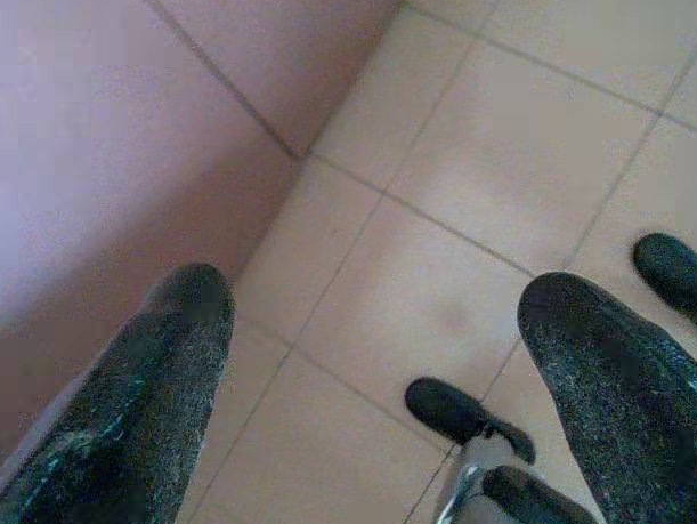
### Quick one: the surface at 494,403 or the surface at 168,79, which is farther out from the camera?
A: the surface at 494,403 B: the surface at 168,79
A

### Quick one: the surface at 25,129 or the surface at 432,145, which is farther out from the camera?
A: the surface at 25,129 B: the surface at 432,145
B

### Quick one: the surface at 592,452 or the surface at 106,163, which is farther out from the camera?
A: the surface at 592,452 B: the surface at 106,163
B

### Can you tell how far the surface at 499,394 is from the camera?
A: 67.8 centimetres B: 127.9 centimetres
A

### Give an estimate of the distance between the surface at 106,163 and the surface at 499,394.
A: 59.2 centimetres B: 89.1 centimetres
A

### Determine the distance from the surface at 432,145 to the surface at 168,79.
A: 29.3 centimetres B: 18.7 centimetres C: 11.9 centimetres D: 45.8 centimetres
D

